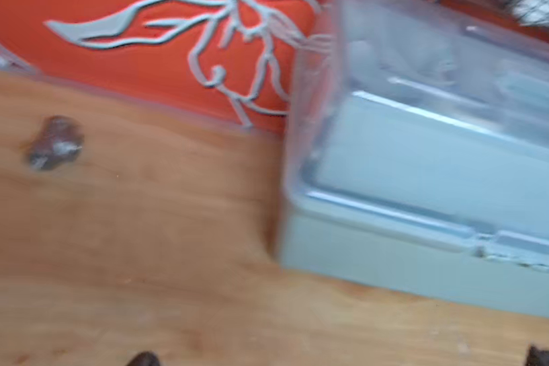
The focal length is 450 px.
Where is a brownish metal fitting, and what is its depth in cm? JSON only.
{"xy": [55, 142], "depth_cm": 42.6}
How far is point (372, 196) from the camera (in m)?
0.360
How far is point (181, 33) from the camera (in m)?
0.501
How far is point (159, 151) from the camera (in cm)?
48.4
